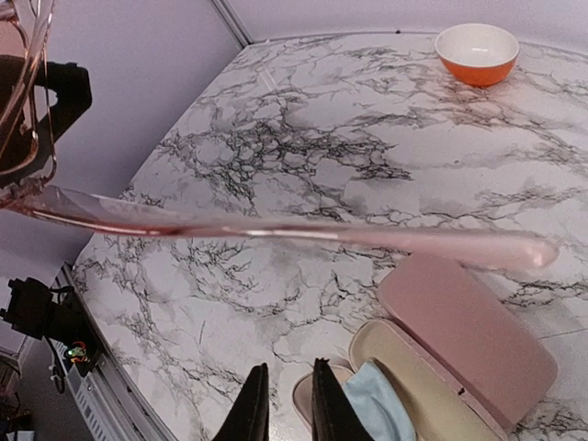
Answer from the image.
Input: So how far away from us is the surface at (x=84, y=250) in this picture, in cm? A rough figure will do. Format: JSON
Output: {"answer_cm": 58}
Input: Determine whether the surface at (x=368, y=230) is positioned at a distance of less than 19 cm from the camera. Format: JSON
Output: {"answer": false}
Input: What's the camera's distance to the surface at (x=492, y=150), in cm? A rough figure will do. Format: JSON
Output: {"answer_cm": 30}
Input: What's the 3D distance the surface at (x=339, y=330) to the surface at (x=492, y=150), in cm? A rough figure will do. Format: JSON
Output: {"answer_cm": 26}
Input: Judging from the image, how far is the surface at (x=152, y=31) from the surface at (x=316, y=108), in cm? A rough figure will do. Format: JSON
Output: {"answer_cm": 47}
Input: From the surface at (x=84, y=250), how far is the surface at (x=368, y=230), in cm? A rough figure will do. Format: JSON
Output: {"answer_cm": 58}
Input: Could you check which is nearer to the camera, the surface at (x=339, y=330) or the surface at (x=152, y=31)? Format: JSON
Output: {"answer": "surface at (x=339, y=330)"}
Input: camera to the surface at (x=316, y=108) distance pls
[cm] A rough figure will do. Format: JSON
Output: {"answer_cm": 47}
